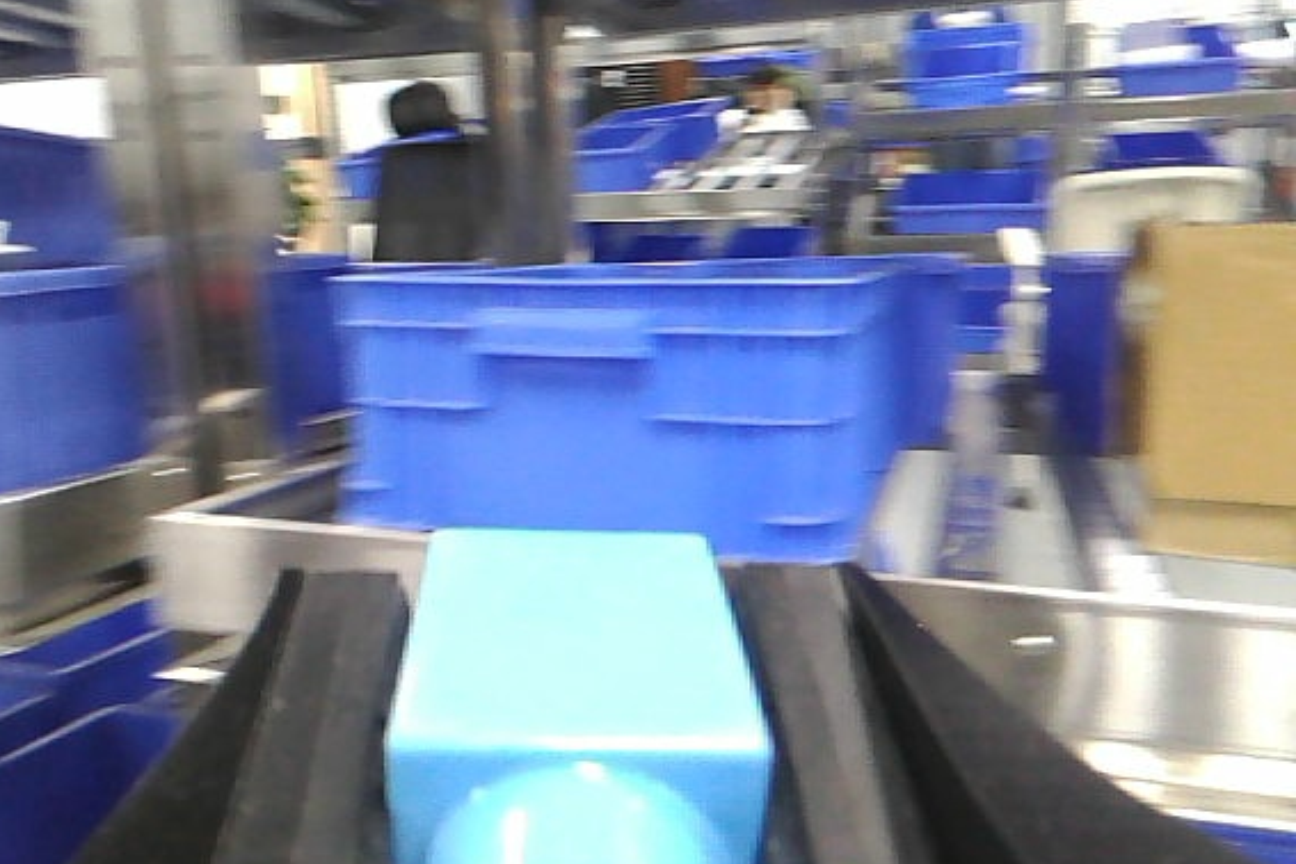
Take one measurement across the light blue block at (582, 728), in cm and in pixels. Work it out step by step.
Actual size ~ 3.0 cm
Opposite edges: (389, 728), (769, 728)
Apparent size = 769 - 389 = 380 px
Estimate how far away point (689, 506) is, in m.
0.641
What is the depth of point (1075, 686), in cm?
58.2
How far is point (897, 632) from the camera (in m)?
0.102
